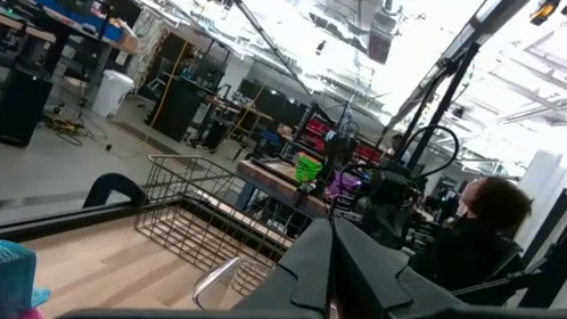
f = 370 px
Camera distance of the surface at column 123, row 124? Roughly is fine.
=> 208 in
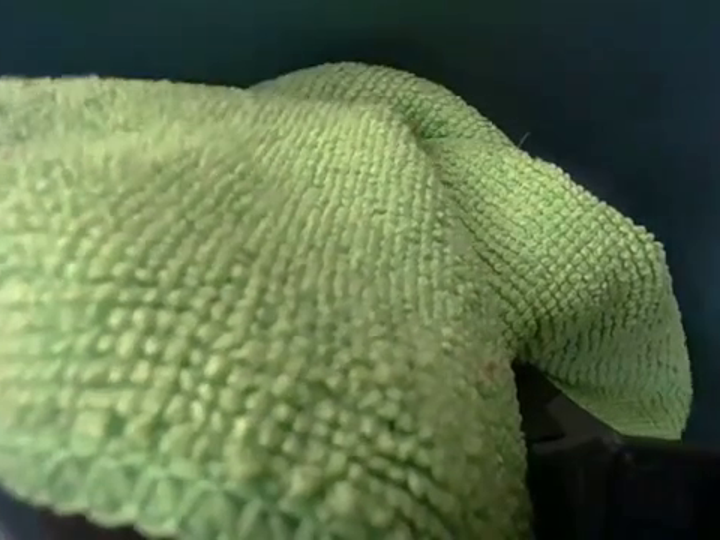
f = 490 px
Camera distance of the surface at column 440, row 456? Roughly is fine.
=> 2 in
